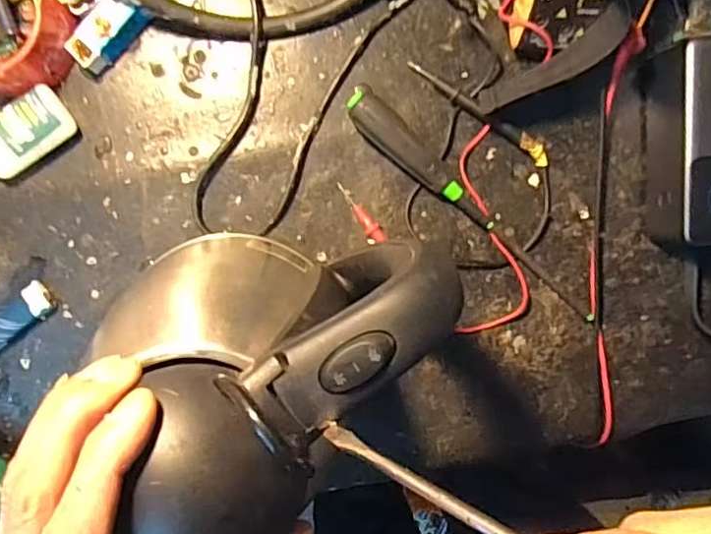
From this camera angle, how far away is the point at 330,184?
422 millimetres

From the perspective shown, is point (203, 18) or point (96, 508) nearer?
point (96, 508)

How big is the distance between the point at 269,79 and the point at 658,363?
1.160 feet

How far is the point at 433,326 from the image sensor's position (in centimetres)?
23.0

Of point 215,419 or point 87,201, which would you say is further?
point 87,201

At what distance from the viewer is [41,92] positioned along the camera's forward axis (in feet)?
1.252

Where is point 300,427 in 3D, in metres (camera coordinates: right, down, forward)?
(-0.021, 0.062, 0.223)

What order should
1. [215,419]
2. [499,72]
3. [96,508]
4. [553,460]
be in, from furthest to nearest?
1. [553,460]
2. [499,72]
3. [215,419]
4. [96,508]

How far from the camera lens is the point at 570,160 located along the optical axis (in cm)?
43.3

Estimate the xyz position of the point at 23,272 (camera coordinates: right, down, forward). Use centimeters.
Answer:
(-24.0, 0.4, 40.7)

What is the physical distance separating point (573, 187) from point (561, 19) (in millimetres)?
114

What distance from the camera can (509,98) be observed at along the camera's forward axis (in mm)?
394

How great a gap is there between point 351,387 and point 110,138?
0.945ft

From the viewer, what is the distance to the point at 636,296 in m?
0.447

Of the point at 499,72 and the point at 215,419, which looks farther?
the point at 499,72

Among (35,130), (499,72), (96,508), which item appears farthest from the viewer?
(499,72)

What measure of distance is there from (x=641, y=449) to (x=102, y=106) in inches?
38.00

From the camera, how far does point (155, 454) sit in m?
0.192

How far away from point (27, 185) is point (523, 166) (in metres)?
0.353

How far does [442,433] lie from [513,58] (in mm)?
276

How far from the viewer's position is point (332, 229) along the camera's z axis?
1.393ft

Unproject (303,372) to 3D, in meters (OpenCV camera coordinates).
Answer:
(-0.020, 0.040, 0.220)

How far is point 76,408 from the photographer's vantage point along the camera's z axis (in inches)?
7.68
